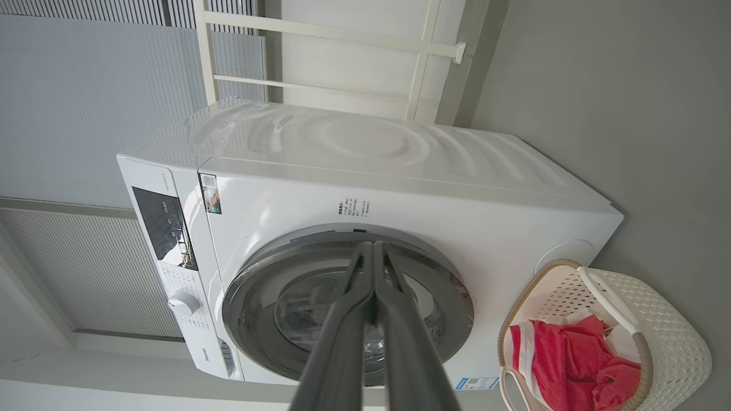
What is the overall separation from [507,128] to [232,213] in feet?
2.77

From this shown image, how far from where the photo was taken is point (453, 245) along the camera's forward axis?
0.46m

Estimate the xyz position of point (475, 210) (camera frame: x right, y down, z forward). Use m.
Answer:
(0.172, -0.031, 0.436)

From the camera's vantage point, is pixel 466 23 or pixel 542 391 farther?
pixel 466 23

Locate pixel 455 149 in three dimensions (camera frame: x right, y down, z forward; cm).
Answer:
(20.2, -18.3, 62.4)

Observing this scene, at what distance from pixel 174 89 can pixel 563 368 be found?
1.47m

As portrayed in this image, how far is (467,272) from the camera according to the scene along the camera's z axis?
48.7 cm

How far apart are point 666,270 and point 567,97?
1.459 feet

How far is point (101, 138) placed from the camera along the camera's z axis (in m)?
1.16

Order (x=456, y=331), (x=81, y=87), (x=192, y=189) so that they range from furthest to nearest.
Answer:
(x=81, y=87), (x=456, y=331), (x=192, y=189)

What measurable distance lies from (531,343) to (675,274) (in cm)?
23.5

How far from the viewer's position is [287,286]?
1.637 feet

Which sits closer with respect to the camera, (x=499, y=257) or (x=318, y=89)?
(x=499, y=257)

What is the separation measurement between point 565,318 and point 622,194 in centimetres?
24.5

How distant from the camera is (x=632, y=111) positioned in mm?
473

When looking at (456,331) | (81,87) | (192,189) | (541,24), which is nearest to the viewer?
(192,189)

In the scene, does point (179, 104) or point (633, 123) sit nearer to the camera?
point (633, 123)

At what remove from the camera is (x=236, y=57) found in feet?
3.38

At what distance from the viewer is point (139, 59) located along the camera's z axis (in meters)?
1.02

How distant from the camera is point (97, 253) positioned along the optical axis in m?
1.43

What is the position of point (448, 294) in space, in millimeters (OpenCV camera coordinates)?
(141, 110, 477)

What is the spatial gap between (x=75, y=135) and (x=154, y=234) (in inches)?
47.32

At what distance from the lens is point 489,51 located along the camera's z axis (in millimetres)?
992
